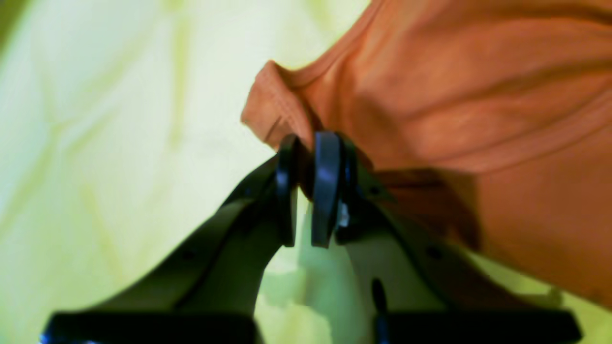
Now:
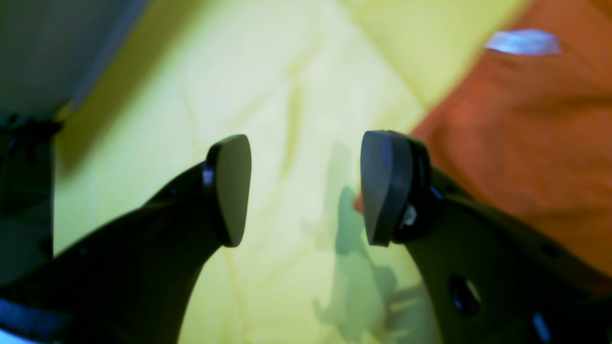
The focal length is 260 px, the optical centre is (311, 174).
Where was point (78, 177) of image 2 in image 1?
out of view
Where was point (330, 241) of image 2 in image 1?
hidden
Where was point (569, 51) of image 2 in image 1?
out of view
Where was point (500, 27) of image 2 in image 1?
out of view
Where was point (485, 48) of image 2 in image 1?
out of view
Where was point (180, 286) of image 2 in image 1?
on the gripper
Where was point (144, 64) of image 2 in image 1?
out of view
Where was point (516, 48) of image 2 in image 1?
out of view
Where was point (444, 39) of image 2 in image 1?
out of view
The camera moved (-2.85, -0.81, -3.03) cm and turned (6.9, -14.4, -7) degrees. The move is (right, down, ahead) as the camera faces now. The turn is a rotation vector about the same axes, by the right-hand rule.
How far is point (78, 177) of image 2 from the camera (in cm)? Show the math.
Match in image 1: out of view, so can't triangulate
Depth by eye ≈ 54.6 cm
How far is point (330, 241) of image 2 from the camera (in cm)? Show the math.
Match in image 1: hidden, so can't triangulate
Depth by eye ≈ 21.1 cm
